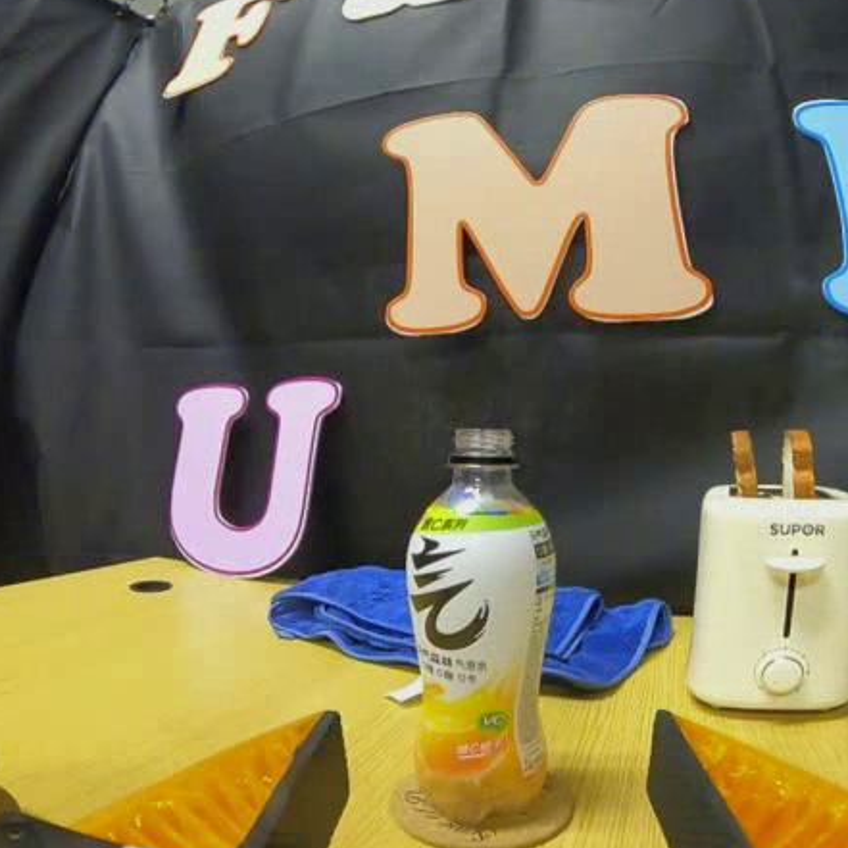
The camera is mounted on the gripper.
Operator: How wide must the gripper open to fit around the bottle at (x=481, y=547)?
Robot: Approx. 6 centimeters
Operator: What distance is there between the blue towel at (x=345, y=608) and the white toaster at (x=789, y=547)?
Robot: Approx. 39 centimeters
